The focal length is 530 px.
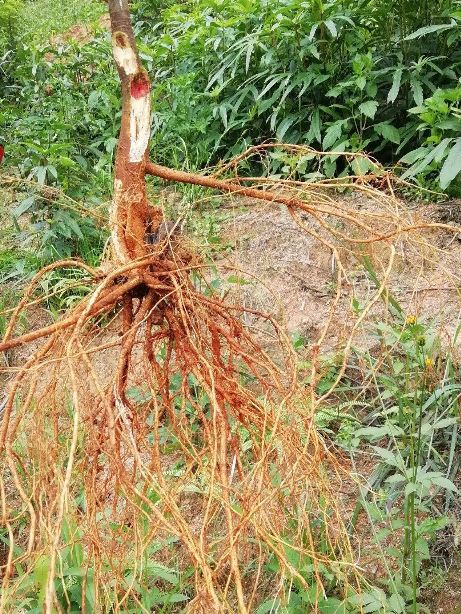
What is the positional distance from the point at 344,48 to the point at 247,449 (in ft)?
6.60

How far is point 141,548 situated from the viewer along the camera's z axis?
2.68ft

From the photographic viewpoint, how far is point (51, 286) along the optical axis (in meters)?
2.42

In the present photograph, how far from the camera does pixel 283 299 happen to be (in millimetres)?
2199

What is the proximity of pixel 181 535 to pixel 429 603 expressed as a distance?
2.63 feet

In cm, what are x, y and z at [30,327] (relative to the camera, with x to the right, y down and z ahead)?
(-91, 9, 237)

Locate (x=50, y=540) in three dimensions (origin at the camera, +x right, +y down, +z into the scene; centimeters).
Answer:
(-23, 29, 63)

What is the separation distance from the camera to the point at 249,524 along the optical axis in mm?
1129

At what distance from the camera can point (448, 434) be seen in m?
1.46

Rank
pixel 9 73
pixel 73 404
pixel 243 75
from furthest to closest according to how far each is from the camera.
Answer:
pixel 9 73 > pixel 243 75 > pixel 73 404

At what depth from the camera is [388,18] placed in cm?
261

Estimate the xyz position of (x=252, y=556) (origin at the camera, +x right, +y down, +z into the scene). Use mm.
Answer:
(56, 641, 1318)

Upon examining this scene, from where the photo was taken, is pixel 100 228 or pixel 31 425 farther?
pixel 100 228

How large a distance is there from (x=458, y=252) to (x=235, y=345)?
1.58 metres

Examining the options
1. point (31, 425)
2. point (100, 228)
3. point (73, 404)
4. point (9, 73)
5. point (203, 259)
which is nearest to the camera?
point (73, 404)

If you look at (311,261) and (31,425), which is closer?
(31,425)

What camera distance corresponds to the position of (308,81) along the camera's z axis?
2.56 m

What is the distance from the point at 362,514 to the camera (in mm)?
1401

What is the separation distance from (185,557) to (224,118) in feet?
7.02

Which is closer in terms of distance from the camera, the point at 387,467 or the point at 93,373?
the point at 93,373

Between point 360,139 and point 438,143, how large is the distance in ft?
1.05

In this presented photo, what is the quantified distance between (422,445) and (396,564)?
305mm

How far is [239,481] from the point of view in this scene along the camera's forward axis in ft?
4.83
